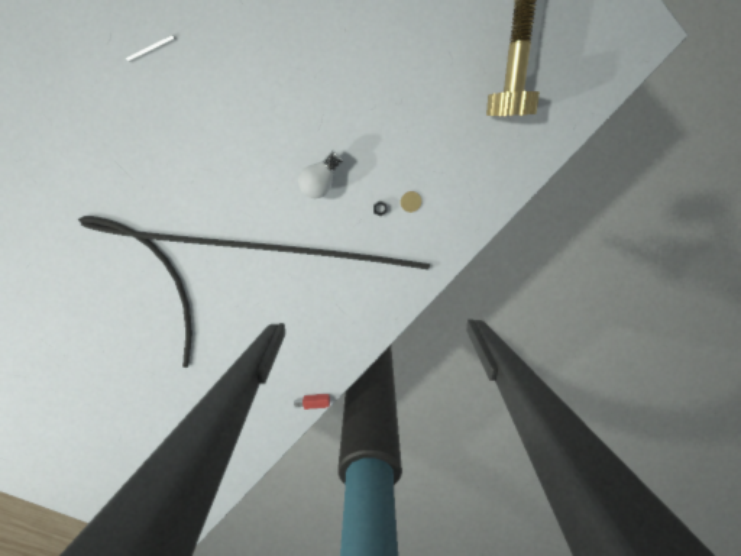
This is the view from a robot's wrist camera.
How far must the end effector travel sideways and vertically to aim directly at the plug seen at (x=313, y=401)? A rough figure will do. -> left: 0.07 metres, down: 0.25 metres
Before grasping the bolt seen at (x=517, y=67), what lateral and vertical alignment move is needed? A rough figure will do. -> right: 0.11 metres, up: 0.11 metres
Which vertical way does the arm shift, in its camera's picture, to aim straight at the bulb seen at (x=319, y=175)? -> up
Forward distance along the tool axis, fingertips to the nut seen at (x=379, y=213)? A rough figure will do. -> about 0.22 metres
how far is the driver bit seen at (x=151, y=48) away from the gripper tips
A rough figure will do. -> about 0.31 metres
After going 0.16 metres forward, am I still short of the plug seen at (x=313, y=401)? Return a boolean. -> true
